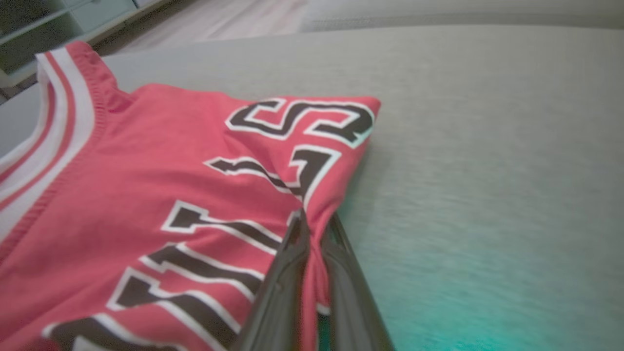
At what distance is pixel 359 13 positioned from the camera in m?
0.385

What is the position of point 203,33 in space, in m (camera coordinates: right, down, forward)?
(-0.648, -0.960, 1.399)

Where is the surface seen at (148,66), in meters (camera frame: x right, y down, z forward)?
(-0.183, -0.144, 0.262)

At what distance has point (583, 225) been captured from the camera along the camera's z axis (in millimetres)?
84

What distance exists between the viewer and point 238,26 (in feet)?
4.499

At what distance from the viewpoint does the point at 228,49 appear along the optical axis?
0.248m

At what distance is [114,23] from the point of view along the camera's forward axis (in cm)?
170.7

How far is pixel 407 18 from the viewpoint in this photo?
1.188ft

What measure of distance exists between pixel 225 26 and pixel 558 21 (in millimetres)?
1592

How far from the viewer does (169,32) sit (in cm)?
152.9

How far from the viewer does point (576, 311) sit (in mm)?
71

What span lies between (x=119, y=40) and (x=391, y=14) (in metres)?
2.181

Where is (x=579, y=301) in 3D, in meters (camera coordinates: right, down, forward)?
(0.085, 0.034, 0.072)

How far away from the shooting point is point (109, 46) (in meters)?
1.639
